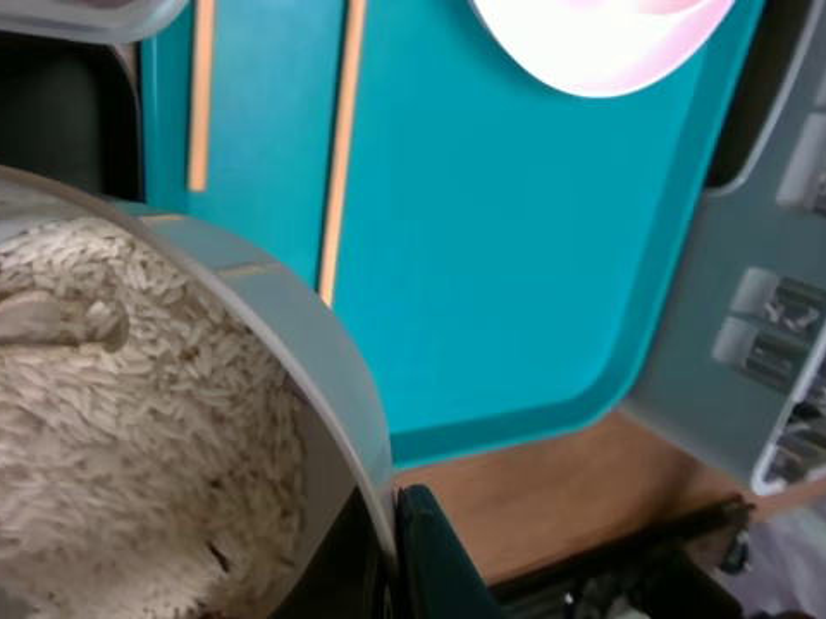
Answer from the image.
For a student exercise: find the displacement, in the gripper frame, from the fingertips to the teal tray seen at (525, 186). Answer in m. Answer in JSON. Count left and up and forward as positive. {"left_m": -0.069, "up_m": 0.004, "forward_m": 0.215}
